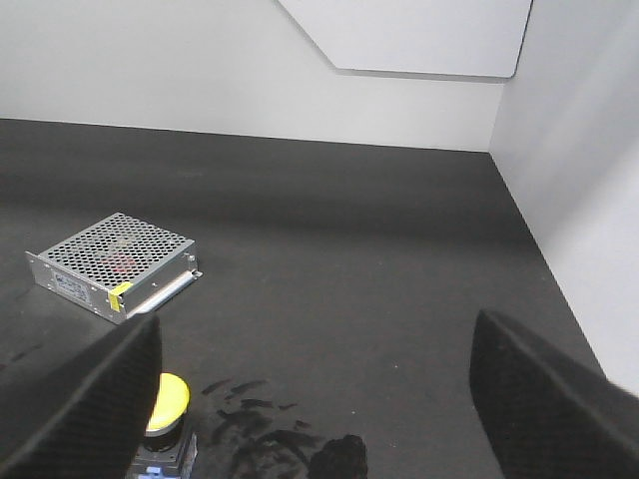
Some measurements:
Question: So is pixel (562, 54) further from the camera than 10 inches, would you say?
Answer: yes

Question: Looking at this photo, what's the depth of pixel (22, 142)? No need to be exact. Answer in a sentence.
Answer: The camera is 31 inches from pixel (22, 142).

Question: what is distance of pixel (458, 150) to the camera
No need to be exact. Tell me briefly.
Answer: About 33 inches.

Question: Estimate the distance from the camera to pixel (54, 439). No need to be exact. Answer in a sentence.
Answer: It's roughly 3 inches from the lens.

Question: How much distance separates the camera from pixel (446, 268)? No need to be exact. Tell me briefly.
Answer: 21 inches.

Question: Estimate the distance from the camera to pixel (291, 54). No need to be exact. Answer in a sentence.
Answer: The depth is 30 inches.

